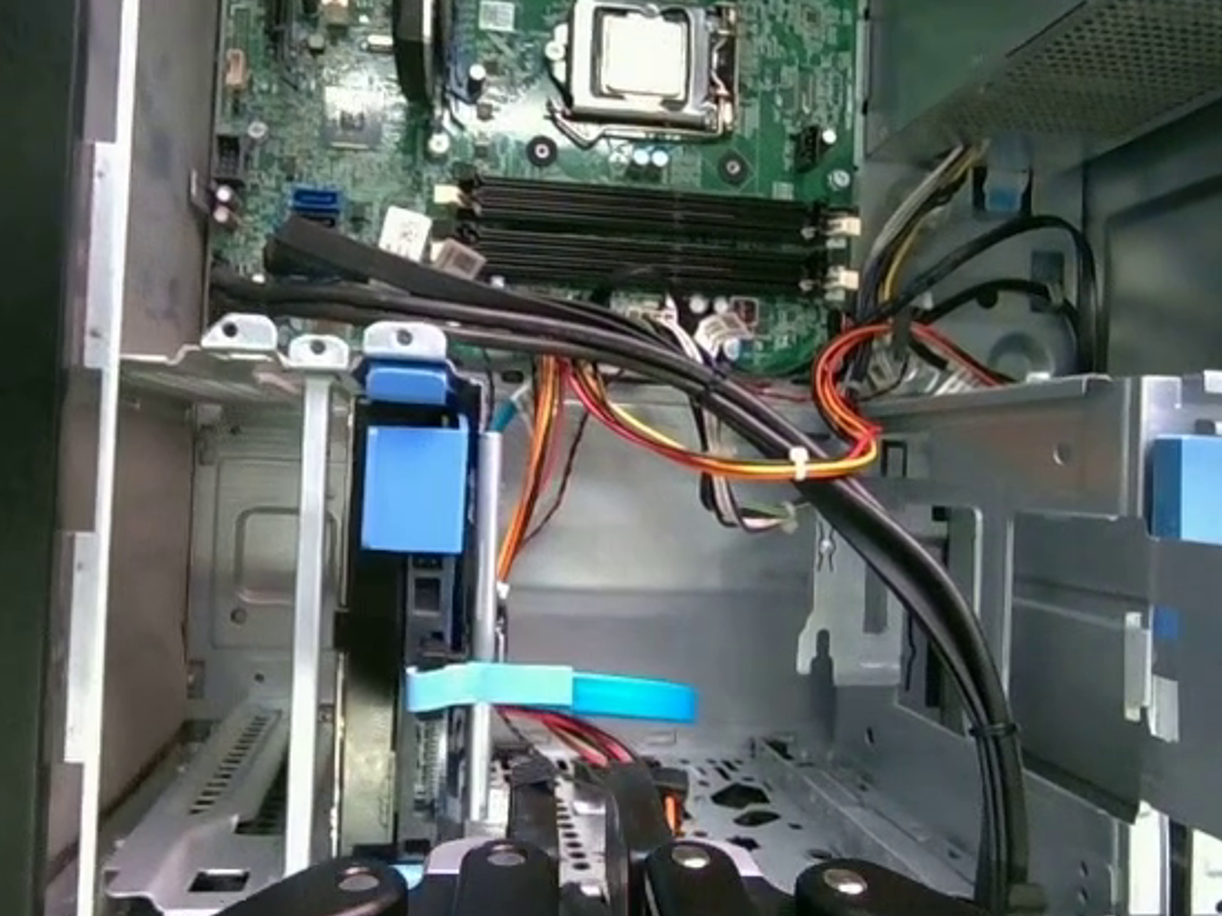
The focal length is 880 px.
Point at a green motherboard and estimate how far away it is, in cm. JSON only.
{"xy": [316, 118], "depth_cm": 32.3}
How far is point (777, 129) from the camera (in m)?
0.34
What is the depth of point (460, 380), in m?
0.19
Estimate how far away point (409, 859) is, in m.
0.19
